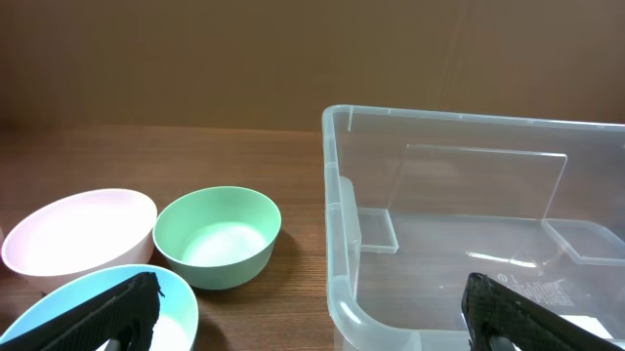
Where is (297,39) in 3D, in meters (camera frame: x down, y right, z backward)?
(-0.229, -0.027, -0.529)

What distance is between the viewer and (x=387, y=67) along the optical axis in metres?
0.562

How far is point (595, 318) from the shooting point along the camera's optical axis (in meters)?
0.292

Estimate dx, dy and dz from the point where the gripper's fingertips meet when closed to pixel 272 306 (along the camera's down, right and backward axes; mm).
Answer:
(82, -35, -186)

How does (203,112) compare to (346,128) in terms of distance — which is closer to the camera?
(346,128)

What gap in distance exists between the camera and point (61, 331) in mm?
61

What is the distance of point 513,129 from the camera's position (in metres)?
0.349

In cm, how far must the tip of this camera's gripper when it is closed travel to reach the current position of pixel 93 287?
23.0

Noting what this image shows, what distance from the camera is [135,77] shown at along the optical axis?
54.9 centimetres

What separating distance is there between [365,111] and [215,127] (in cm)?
35.7

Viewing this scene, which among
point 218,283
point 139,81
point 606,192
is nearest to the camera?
point 218,283

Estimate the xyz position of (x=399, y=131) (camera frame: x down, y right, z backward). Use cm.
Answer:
(-5.0, 9.6, -35.2)

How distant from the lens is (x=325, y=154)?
253mm

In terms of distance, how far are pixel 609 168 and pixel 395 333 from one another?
407 millimetres

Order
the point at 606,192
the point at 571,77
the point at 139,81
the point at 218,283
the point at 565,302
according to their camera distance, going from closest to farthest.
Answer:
the point at 218,283
the point at 565,302
the point at 606,192
the point at 139,81
the point at 571,77

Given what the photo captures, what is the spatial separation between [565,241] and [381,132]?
260 mm

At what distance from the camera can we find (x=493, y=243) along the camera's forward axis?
0.371 meters

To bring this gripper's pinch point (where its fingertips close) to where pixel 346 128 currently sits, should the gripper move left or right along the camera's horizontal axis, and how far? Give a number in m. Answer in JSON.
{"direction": "right", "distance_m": 0.037}

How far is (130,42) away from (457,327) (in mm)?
606

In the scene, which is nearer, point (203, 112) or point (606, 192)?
point (606, 192)

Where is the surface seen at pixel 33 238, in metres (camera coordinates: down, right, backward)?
(0.058, -0.262, -0.293)

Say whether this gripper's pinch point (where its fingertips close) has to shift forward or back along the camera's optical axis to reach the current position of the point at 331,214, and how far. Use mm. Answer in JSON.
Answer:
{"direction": "forward", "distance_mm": 93}

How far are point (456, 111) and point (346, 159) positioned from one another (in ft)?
1.182

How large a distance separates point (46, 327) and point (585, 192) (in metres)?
0.511

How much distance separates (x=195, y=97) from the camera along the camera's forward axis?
22.61 inches

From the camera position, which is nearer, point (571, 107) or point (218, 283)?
point (218, 283)

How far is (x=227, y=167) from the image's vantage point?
1.588 ft
